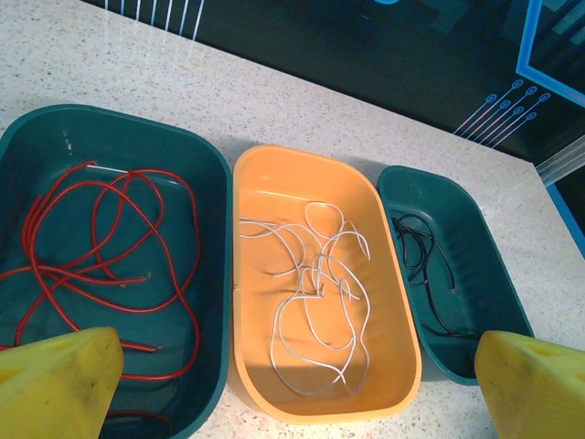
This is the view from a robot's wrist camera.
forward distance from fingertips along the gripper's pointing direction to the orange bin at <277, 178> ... 29 cm
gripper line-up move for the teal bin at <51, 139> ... left: 20 cm, up: 0 cm
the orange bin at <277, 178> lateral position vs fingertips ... left: 2 cm
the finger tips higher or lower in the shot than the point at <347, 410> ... higher
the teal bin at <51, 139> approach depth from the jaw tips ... 21 cm
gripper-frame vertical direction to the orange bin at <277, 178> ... down
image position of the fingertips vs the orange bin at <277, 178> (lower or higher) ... lower
